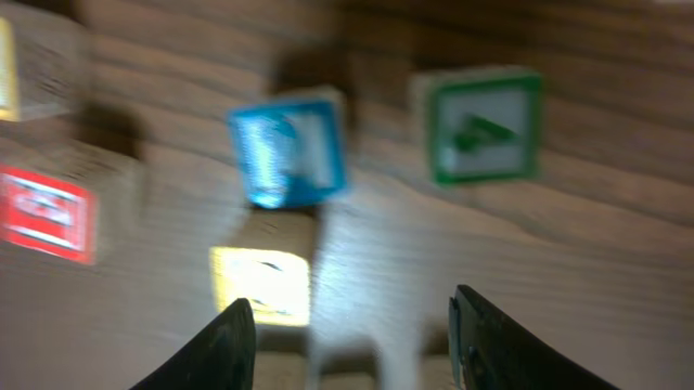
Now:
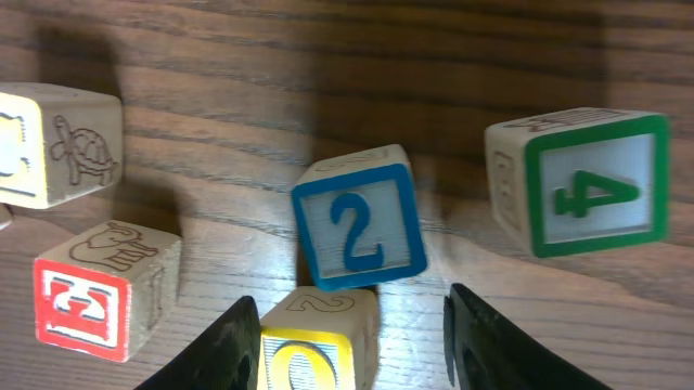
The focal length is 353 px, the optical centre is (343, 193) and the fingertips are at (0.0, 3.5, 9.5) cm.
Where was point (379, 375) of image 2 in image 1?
[314, 292]
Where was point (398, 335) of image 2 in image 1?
[329, 257]
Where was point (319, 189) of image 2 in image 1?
[254, 116]
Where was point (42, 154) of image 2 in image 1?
[12, 68]
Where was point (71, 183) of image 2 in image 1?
[38, 101]
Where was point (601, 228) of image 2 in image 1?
[487, 166]
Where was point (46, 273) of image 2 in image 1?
[13, 180]
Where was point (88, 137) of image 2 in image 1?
[55, 59]
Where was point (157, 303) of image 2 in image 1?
[120, 219]
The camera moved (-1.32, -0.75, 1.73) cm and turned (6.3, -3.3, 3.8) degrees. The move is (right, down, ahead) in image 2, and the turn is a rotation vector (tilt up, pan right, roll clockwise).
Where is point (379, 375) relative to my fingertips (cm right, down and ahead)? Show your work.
Match in image 1: (314, 292)
Lens distortion: small
Corrected for the turn = (314, 292) rotated by (-6.3, 3.3, -3.8) degrees = (342, 336)
Parallax in y = 336 - 375 = -39 px
Pixels from centre = 336 - 193 = 143 px
Depth = (focal length * move down - pixels from centre * move ahead) / parallax = (353 * (-0.75) - 143 * 1.73) / (-39) = (-264.75 - 247.39) / (-39) = -512.14 / (-39) = 13.1 cm
Right of the camera = (x - centre x) * depth / focal length = (379 - 343) * 13.1 / 353 = 1.3 cm
Down from the camera = (y - centre y) * depth / focal length = (375 - 193) * 13.1 / 353 = 6.8 cm
From the fingertips = (right, down, depth) - fingertips = (1.3, 6.8, 13.1) - (0.0, 3.5, 9.5) = (1.3, 3.3, 3.6) cm
Between the fingers? no
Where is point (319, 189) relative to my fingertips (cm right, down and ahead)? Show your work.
Match in image 1: (254, 116)
Lens distortion: small
Corrected for the turn = (254, 116) rotated by (-6.3, 3.3, -3.8) degrees = (273, 162)
Parallax in x = 273 - 319 = -46 px
Pixels from centre = 273 - 343 = -70 px
Depth = (focal length * move right - pixels from centre * move ahead) / parallax = (353 * (-1.32) - (-70) * 1.73) / (-46) = (-465.96 - (-121.1)) / (-46) = -344.86 / (-46) = 7.5 cm
Right of the camera = (x - centre x) * depth / focal length = (319 - 343) * 7.5 / 353 = -0.5 cm
Down from the camera = (y - centre y) * depth / focal length = (189 - 193) * 7.5 / 353 = -0.1 cm
From the fingertips = (right, down, depth) - fingertips = (-0.5, -0.1, 7.5) - (0.0, 3.5, 9.5) = (-0.5, -3.6, -2.0) cm
Between the fingers? no
